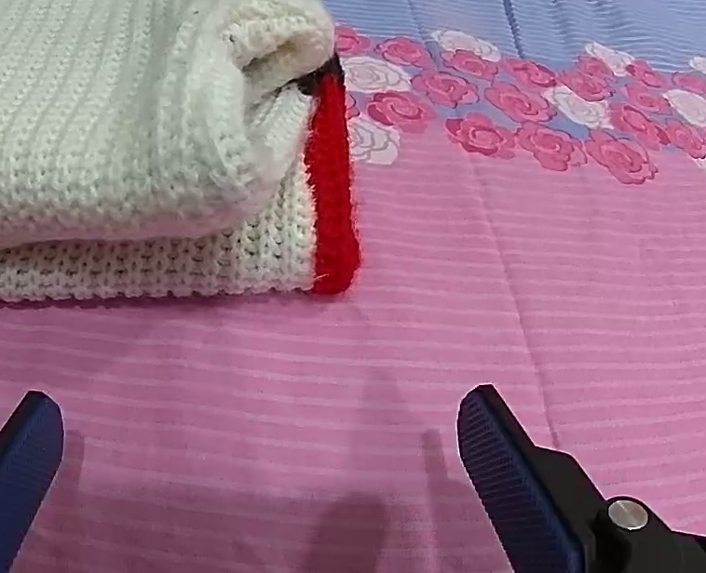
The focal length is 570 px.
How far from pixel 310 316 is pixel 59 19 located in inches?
5.09

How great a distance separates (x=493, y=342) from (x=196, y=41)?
4.59 inches

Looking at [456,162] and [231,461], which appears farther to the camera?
[456,162]

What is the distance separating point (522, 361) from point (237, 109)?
0.105 meters

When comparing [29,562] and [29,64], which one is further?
[29,64]

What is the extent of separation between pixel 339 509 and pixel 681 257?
162mm

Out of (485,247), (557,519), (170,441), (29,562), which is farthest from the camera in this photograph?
(485,247)

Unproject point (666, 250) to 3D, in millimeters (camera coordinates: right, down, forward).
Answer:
(123, -12, 204)

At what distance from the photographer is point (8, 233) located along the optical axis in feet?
0.438

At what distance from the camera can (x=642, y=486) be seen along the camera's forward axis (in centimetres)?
14.0

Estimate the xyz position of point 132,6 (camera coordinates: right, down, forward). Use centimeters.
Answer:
(-7.0, -9.2, 16.5)

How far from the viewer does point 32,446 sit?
0.305 feet

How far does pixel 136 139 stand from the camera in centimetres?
12.7

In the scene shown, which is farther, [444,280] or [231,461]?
[444,280]

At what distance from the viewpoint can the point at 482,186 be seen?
0.217 metres

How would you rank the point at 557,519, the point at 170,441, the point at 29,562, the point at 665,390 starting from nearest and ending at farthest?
the point at 557,519
the point at 29,562
the point at 170,441
the point at 665,390

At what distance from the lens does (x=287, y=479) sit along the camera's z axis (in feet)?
0.438

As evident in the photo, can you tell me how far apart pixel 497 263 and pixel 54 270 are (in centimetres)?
13.8

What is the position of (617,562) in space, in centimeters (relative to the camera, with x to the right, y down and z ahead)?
(3.9, 4.0, 7.2)

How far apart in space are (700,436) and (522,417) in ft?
0.202

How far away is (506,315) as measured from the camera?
17.5 cm

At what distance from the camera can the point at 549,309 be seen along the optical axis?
179 mm

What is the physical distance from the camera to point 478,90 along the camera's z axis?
265mm
